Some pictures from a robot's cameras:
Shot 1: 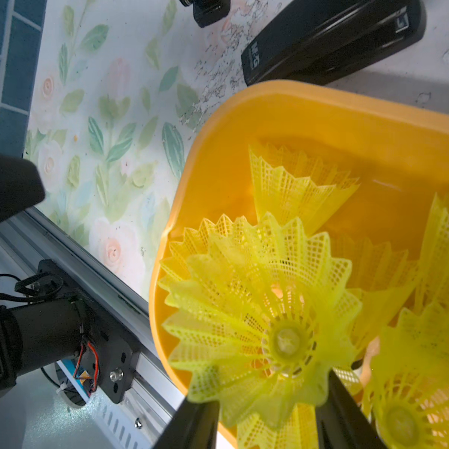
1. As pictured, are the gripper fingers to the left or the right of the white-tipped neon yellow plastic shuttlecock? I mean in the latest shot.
left
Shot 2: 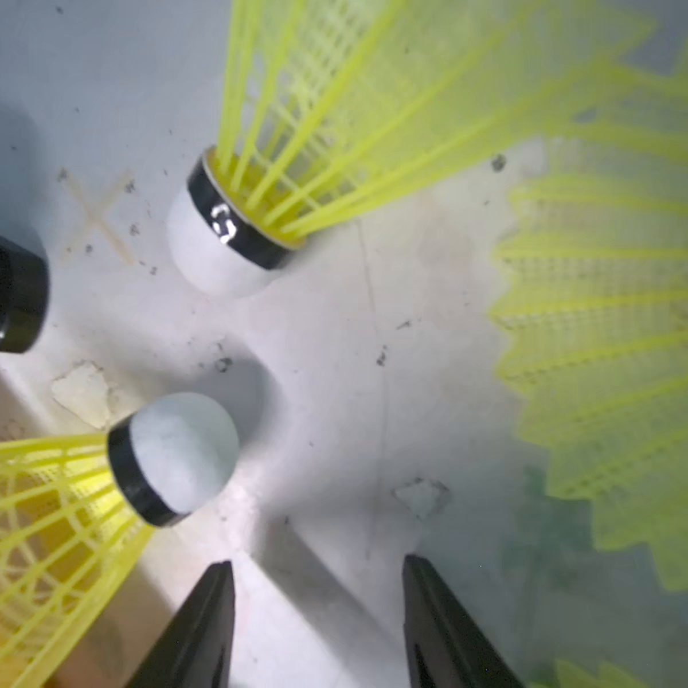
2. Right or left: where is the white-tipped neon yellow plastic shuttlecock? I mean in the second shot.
right
